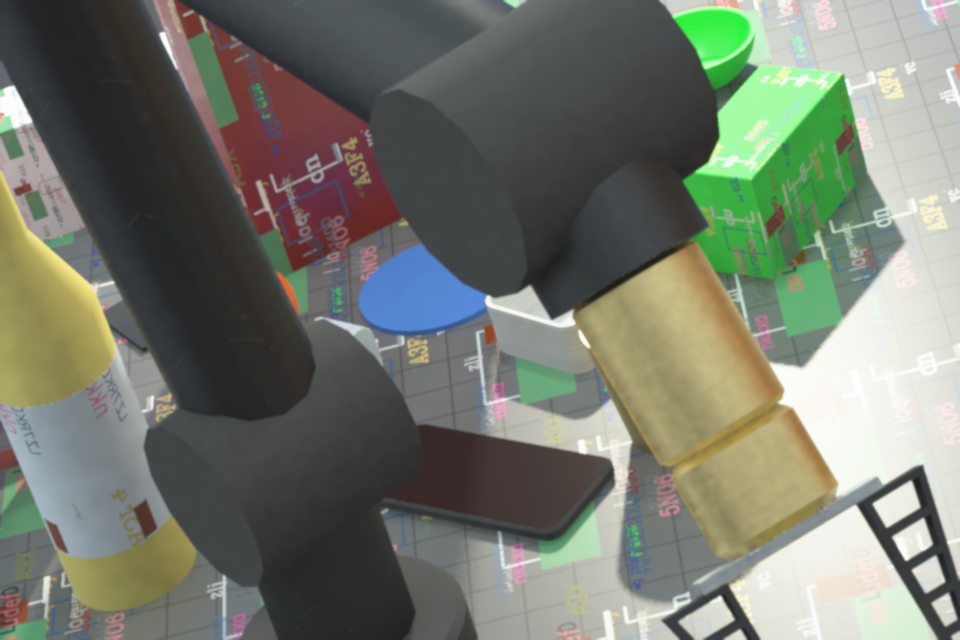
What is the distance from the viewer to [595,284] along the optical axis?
4.692ft

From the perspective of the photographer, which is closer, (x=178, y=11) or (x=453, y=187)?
(x=453, y=187)

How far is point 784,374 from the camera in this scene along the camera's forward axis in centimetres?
205.4

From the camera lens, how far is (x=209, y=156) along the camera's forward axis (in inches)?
69.72

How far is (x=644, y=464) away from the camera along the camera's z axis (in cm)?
201.7

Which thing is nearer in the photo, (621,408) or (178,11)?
(621,408)

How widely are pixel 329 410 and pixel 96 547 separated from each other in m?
0.27

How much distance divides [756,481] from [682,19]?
3.190ft

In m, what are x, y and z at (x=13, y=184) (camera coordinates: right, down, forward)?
(-0.318, -0.092, 2.385)

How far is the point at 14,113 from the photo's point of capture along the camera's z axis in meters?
2.38

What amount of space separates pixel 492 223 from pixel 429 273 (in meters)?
0.82

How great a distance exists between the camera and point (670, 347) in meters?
1.43

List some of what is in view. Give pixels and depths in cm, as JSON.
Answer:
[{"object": "coaster", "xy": [417, 296], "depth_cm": 222.2}]

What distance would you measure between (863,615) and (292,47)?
52.3 centimetres

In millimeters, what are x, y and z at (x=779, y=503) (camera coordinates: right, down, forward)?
(123, 76, 1442)

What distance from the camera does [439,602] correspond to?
6.243 ft

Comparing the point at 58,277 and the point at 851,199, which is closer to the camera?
the point at 58,277

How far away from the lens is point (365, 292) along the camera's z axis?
2.24 meters
